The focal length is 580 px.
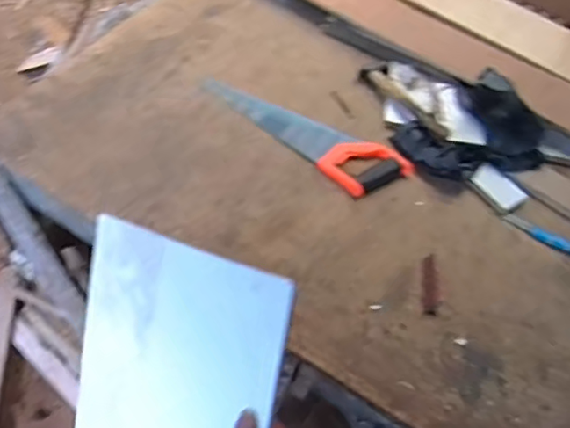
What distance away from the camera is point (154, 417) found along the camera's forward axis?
2.099 feet

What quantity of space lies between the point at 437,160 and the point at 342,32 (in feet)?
1.237

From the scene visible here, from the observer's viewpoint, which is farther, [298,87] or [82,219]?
[298,87]

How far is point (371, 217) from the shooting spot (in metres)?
0.975

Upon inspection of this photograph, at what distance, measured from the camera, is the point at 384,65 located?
117.9 cm

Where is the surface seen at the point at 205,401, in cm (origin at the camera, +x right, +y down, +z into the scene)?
(-8.0, 18.6, 56.9)

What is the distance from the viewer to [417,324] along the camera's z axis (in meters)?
0.881

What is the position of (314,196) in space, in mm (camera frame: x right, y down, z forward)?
(51, -30, 1013)

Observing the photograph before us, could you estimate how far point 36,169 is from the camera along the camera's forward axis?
94.1 cm

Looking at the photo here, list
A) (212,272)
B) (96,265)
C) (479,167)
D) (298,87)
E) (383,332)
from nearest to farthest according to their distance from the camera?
(212,272)
(96,265)
(383,332)
(479,167)
(298,87)

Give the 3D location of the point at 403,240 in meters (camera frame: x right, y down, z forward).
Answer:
(0.195, 0.044, 0.967)

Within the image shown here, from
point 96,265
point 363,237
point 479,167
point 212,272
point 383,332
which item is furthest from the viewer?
point 479,167

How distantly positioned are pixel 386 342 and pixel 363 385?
7.7cm

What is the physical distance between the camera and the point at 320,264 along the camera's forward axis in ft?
3.038

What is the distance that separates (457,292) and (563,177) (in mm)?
341

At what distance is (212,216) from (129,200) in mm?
142

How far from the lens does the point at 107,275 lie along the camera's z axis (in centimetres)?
75.6

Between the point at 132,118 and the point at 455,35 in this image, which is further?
the point at 455,35

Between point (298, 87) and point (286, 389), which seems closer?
point (286, 389)

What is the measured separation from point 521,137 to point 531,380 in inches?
18.44

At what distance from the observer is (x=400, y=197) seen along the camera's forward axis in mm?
1018

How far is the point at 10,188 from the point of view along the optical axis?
1.020m

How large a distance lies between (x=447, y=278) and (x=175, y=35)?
727 mm
